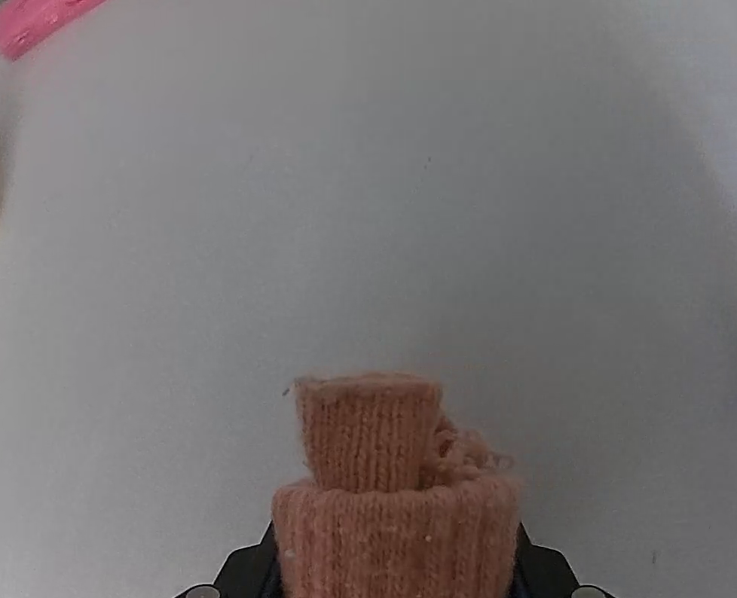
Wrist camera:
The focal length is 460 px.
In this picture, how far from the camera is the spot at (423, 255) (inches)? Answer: 4.8
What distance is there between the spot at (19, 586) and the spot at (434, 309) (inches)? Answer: 6.3
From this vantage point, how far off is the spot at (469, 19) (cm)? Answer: 14.6
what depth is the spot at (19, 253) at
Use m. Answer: 0.126
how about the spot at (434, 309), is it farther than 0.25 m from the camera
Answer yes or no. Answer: No
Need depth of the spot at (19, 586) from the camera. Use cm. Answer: 9.9
